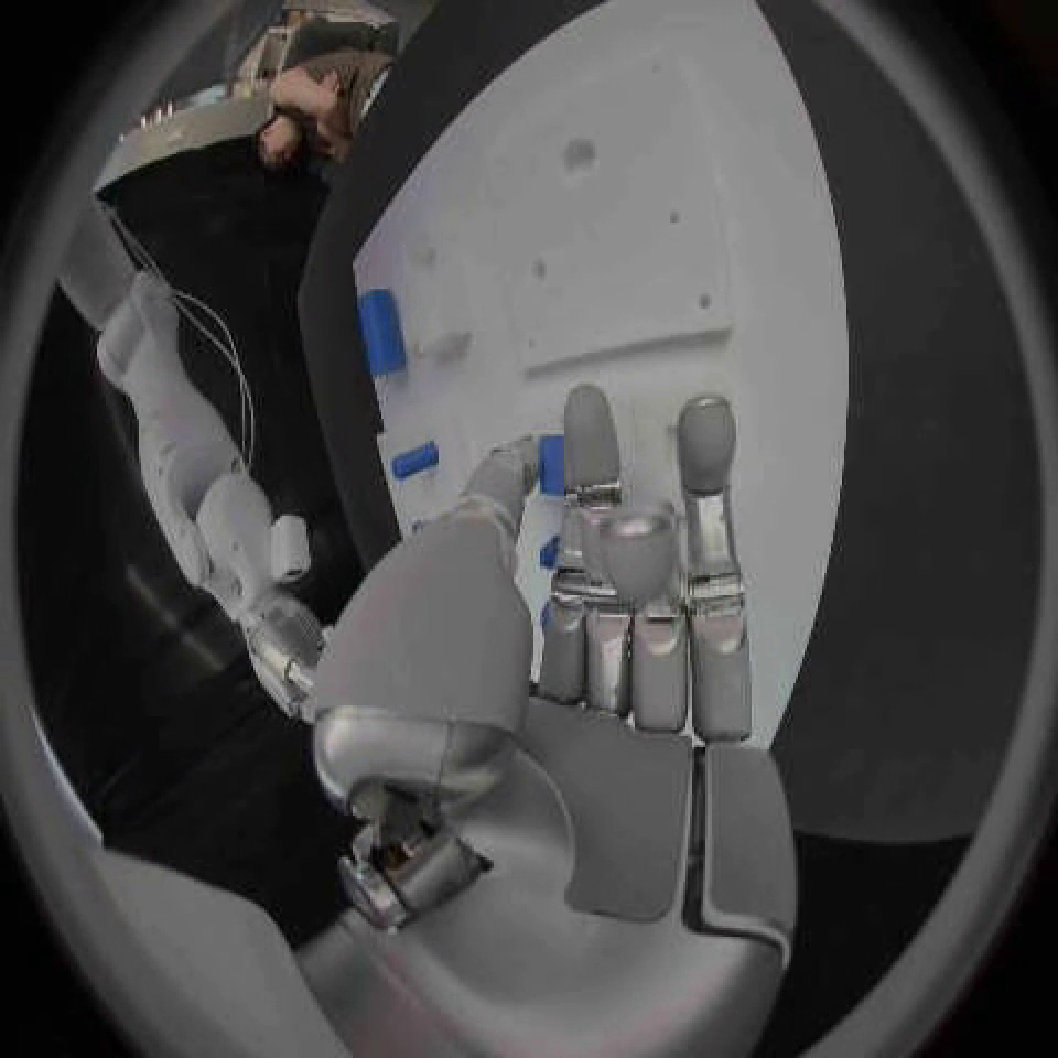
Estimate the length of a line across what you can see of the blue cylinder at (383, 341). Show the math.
Actual span ≈ 6.0 cm
Endpoints: (374, 292), (389, 372)
Apparent span = √((389 - 374)² + (372 - 292)²) = 81 px
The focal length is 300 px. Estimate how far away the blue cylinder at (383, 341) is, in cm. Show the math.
Depth = focal length × actual span / apparent span = 300 × 6.0 / 81 = 22.2 cm
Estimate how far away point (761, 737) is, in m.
0.15
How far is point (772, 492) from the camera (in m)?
0.11
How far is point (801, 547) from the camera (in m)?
0.11
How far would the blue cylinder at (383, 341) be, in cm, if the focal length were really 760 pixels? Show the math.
Depth = focal length × actual span / apparent span = 760 × 6.0 / 81 = 56.3 cm
